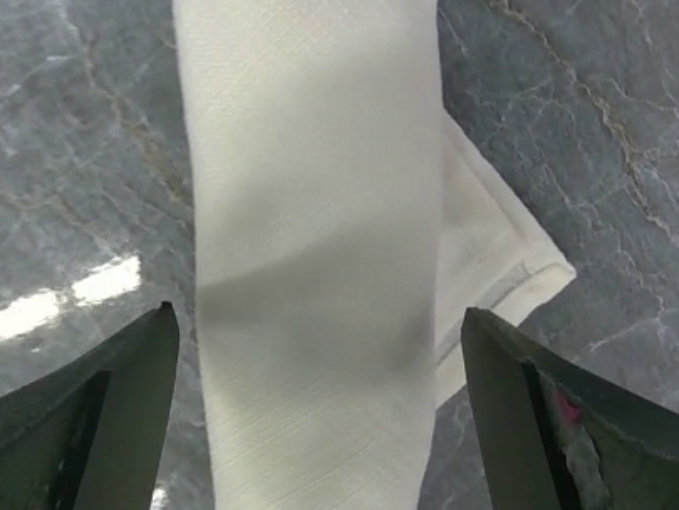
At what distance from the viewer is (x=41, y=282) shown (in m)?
0.170

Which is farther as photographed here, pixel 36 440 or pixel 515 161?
pixel 515 161

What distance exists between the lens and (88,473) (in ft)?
0.309

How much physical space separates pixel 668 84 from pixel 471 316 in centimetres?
8.5

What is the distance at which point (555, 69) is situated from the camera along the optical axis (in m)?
0.166

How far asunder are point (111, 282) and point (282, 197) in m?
0.059

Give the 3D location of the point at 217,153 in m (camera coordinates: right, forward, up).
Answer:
(-0.027, 0.141, 0.022)

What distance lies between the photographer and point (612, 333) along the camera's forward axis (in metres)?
0.193

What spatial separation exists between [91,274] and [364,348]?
0.245 ft

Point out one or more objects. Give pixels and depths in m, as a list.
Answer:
- cream-white napkin (312, 163): 0.141 m

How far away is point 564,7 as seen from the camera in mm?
161

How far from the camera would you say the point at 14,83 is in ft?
0.502

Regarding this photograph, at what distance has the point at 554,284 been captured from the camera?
0.602 ft

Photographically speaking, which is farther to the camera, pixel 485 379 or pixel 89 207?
pixel 89 207

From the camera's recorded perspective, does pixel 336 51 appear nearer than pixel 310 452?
Yes

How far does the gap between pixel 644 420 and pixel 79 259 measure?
137 millimetres

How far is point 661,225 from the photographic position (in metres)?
0.184

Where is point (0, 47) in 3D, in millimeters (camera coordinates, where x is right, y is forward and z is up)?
(-80, 150, 49)
